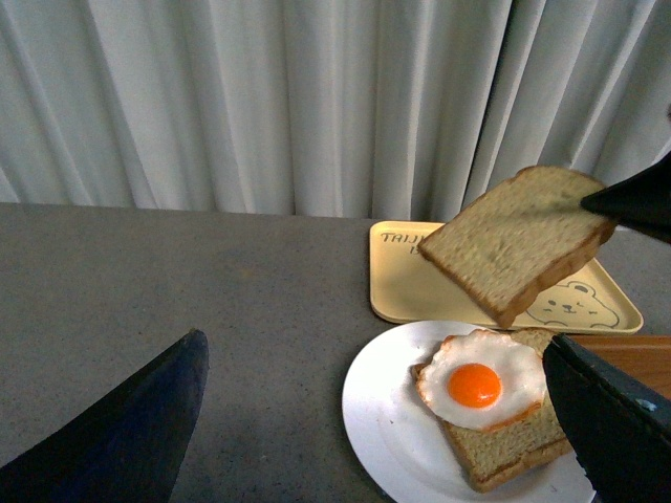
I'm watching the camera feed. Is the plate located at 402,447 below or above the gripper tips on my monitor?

Below.

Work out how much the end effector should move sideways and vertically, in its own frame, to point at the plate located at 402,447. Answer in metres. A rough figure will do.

0.05m to the right, then 0.24m down.

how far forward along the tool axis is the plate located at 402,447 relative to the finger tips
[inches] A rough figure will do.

5in.

